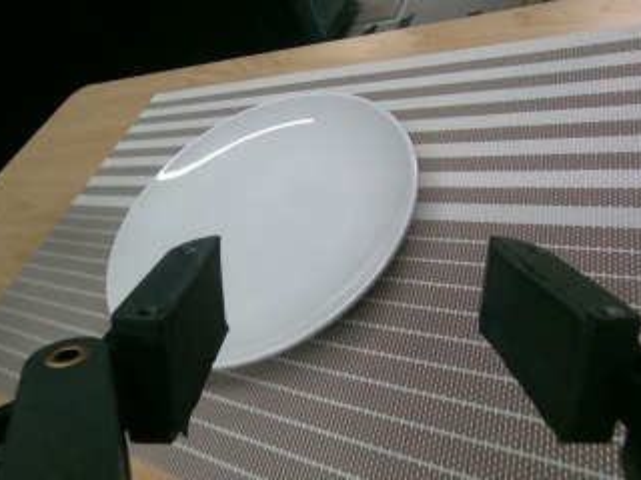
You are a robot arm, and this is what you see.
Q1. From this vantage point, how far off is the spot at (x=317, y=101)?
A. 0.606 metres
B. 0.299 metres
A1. B

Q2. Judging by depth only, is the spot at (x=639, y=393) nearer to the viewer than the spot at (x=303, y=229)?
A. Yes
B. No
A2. A

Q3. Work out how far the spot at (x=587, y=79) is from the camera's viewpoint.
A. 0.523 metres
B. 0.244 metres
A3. B

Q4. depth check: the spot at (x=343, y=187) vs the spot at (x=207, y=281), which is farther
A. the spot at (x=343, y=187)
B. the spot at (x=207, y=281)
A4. A

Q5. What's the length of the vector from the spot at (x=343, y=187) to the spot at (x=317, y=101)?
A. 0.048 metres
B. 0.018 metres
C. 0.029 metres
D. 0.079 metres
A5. D

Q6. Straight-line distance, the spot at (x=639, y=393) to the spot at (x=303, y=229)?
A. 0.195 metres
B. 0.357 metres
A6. A

